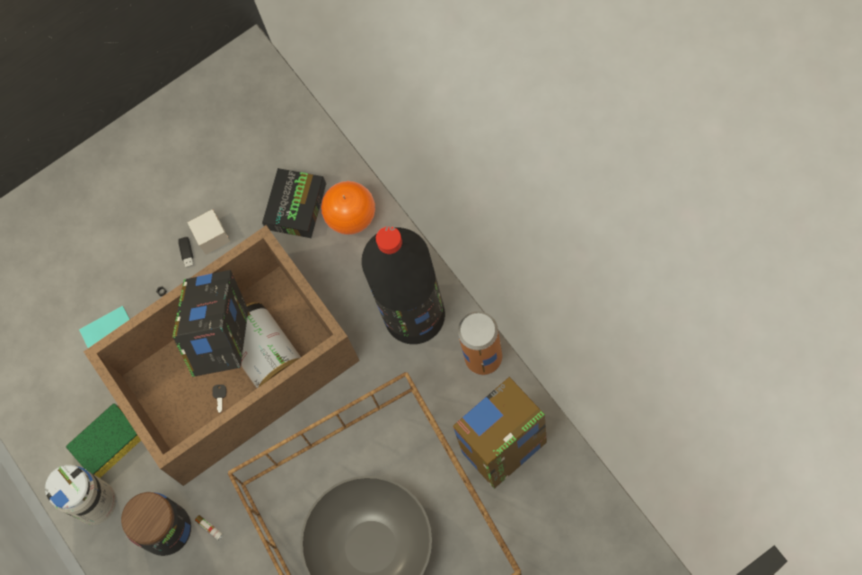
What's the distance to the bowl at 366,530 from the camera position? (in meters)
Close to 1.94 metres.

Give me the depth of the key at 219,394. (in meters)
Somewhere near 2.02 metres.

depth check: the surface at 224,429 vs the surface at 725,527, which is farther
The surface at 725,527, it's more distant.

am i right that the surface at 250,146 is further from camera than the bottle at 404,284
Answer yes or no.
Yes

